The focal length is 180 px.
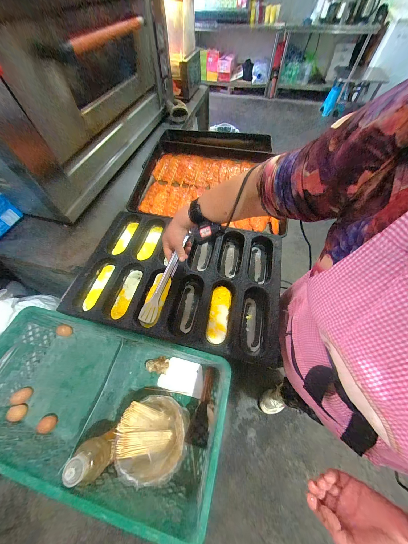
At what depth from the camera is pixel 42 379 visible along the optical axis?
24.39 inches

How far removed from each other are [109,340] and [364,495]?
71.1 centimetres

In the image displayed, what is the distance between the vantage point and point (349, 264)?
0.671 ft

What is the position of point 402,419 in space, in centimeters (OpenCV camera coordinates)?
(18.4, 13.7, 16.7)

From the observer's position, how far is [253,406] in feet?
3.329

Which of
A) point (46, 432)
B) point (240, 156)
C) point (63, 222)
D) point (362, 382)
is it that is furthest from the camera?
point (240, 156)

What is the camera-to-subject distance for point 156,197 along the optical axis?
74.9 centimetres

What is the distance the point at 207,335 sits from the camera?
48.0 cm

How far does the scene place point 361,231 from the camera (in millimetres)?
193

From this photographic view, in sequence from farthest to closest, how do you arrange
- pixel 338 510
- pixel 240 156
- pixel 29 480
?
pixel 240 156
pixel 29 480
pixel 338 510

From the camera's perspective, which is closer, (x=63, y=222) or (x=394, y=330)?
(x=394, y=330)

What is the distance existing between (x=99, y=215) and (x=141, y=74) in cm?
68.4

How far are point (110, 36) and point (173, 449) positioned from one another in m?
1.359

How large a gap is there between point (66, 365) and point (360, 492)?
31.72 inches

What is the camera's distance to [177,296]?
1.798 ft

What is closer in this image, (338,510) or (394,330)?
(394,330)

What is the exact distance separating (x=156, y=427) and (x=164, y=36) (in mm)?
1538

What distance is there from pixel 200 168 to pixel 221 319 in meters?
0.656

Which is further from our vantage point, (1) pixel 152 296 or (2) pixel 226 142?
(2) pixel 226 142

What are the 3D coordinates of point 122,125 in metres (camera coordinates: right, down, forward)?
(-0.408, -0.730, 0.902)

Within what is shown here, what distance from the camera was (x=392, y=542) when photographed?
215mm

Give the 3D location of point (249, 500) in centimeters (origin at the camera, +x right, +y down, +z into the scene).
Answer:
(21.2, 106.0, 83.9)

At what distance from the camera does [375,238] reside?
0.581 ft
